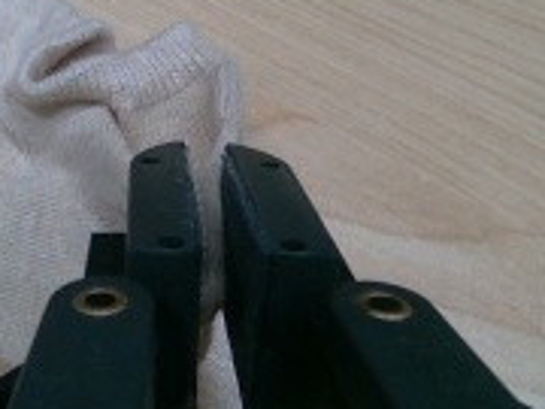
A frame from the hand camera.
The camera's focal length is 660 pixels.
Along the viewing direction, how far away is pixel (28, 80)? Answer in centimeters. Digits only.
11.8

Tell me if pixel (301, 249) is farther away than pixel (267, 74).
no

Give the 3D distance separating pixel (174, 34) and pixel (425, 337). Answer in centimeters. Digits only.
7.3

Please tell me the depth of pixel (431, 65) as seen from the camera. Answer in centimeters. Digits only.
17.7

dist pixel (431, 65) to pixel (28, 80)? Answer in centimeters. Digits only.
10.4

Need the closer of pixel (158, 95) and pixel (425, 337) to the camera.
pixel (425, 337)

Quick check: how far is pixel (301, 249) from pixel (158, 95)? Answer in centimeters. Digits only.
5.1

